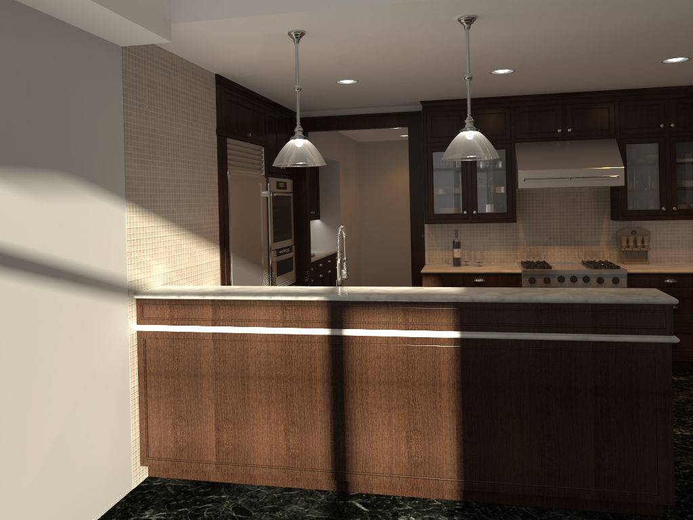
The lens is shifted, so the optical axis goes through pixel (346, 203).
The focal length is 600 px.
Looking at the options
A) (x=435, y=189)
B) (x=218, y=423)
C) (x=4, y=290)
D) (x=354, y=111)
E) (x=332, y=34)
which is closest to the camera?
(x=4, y=290)

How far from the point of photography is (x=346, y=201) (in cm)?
905

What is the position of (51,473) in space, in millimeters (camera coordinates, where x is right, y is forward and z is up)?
(-1345, 2721, -1230)

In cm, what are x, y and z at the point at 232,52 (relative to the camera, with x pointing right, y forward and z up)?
(-75, 395, 100)

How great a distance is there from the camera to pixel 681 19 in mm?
3457

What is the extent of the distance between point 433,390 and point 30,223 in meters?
2.10

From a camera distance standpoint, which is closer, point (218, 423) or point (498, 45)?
point (218, 423)

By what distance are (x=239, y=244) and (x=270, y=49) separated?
5.77 ft

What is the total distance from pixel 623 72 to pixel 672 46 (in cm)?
81

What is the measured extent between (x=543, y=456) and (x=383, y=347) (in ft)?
3.13

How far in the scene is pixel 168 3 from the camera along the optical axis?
3.27 meters

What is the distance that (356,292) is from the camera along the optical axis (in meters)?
3.26

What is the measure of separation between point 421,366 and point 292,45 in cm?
211

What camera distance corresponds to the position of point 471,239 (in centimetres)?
629

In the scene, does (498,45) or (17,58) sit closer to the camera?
(17,58)

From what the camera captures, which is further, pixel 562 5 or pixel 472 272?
pixel 472 272

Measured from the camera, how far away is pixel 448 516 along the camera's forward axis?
299cm

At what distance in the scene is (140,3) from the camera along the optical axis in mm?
2987

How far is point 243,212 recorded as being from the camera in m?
5.08

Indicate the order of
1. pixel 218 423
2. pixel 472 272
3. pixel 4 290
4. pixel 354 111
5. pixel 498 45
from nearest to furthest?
pixel 4 290
pixel 218 423
pixel 498 45
pixel 472 272
pixel 354 111

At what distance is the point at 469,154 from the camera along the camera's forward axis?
125 inches

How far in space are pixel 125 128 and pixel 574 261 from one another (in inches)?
180

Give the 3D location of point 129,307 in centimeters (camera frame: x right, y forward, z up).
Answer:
(-122, 337, -59)
